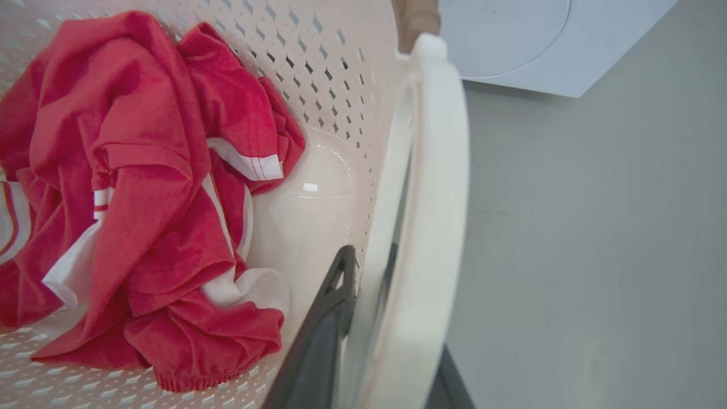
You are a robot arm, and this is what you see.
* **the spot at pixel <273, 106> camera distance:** 15.3cm
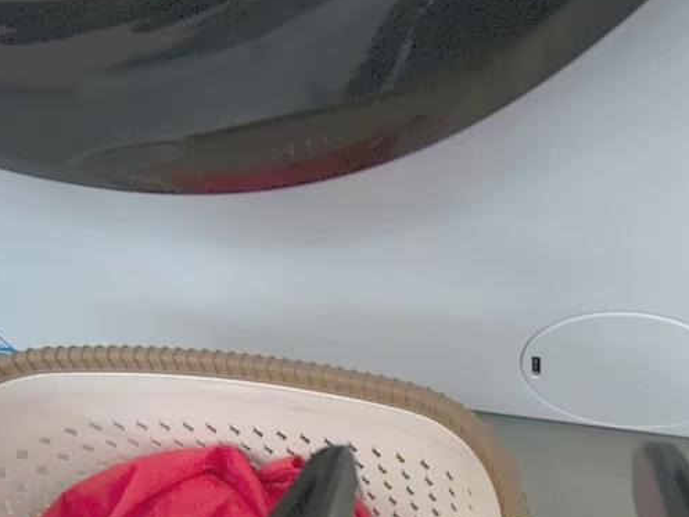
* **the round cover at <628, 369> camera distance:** 31.1cm
